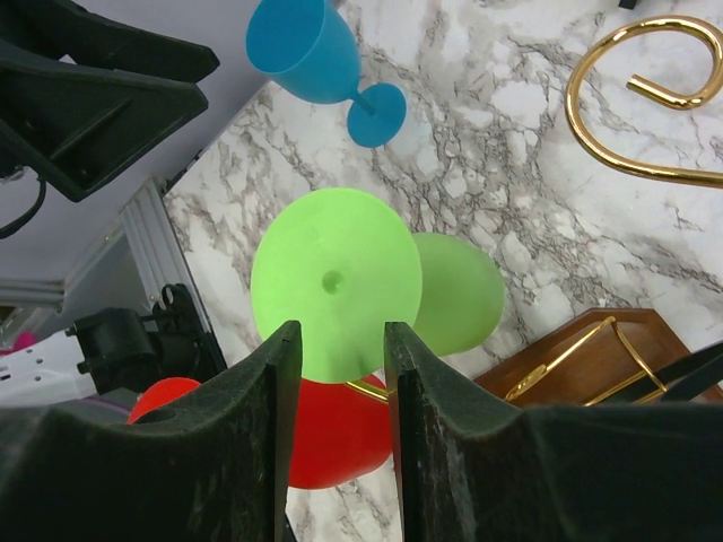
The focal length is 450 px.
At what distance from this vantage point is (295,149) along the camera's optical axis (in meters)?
0.553

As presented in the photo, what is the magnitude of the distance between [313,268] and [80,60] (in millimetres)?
231

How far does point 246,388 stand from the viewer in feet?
0.289

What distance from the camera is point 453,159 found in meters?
0.448

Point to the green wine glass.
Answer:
(336, 277)

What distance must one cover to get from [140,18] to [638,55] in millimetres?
509

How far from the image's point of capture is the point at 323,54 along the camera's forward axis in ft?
1.151

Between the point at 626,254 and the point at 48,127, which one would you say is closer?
the point at 48,127

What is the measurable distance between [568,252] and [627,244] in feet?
0.148

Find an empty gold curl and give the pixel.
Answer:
[658, 92]

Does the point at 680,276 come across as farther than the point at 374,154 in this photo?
No

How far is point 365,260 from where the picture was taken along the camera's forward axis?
0.489 feet

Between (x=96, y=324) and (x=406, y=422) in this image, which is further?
(x=96, y=324)

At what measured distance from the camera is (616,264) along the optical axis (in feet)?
1.201

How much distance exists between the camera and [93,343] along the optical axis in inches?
18.42

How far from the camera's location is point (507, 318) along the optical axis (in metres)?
0.404

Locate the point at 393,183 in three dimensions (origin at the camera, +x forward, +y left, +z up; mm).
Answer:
(479, -32, 96)

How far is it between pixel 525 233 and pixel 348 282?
0.987 ft

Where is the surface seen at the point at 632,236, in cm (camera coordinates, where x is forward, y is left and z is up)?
(36.3, -22.1, 3.0)
